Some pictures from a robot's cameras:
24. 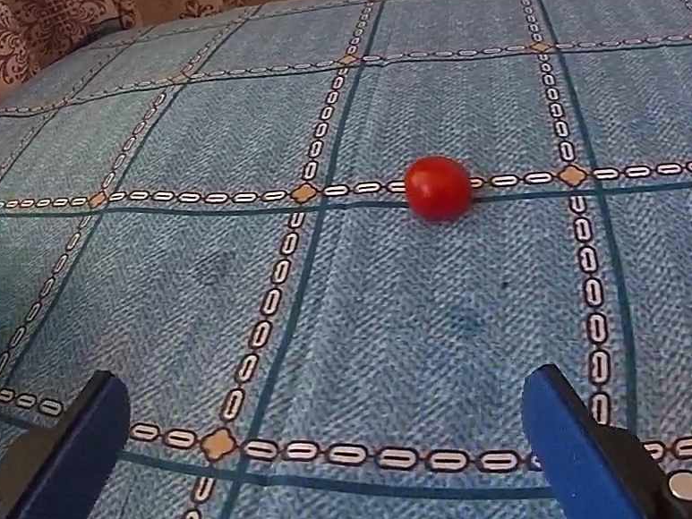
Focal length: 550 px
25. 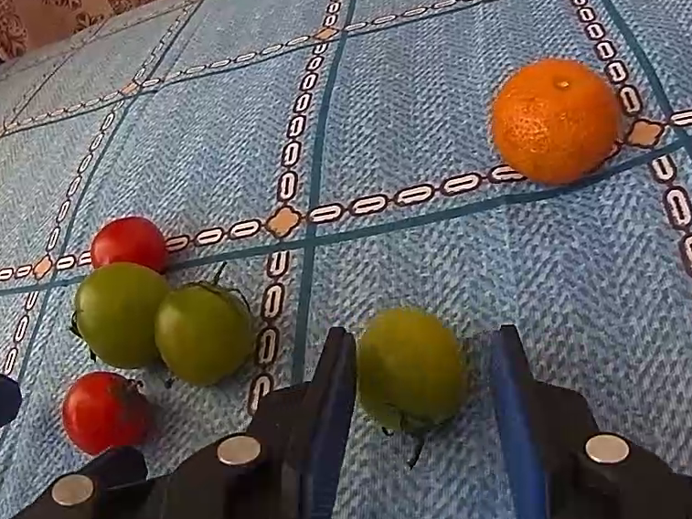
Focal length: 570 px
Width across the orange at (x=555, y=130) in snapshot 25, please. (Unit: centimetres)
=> Looks like 4.0 centimeters.
